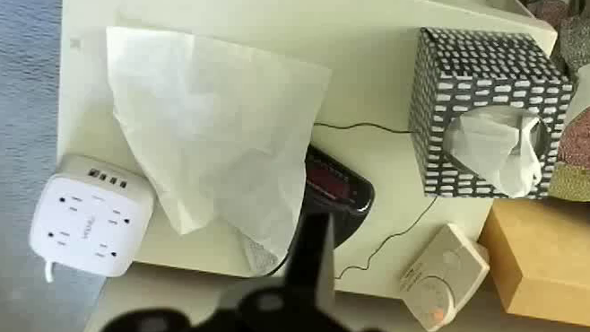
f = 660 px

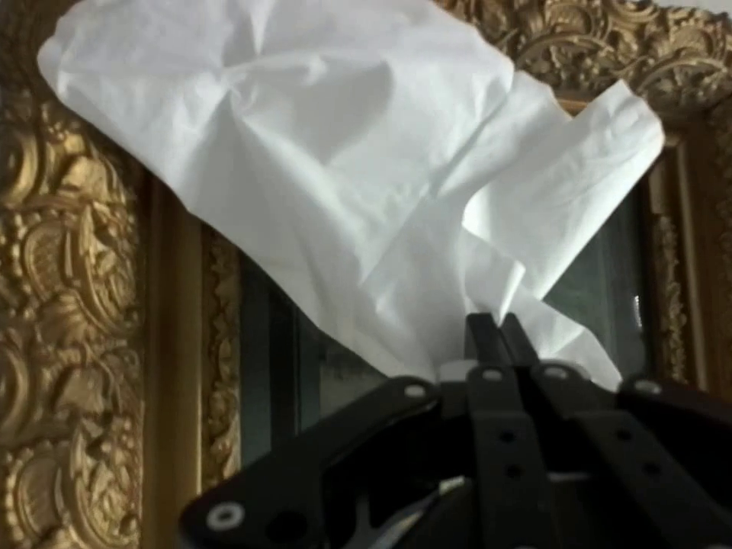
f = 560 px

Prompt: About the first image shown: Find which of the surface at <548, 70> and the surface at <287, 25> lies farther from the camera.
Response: the surface at <287, 25>

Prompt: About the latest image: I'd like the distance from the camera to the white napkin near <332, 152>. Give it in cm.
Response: about 15.8 cm

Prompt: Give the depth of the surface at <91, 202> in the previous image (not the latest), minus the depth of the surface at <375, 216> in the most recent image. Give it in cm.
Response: 50.0 cm

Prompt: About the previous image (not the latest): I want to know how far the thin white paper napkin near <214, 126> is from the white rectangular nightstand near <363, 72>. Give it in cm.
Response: about 15.7 cm

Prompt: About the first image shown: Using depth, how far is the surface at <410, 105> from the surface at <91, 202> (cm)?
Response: about 32.2 cm

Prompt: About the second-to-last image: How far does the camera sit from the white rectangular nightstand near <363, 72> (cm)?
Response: about 64.4 cm

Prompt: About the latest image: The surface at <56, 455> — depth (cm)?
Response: about 14.6 cm

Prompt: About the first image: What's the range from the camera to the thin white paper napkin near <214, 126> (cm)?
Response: about 66.9 cm

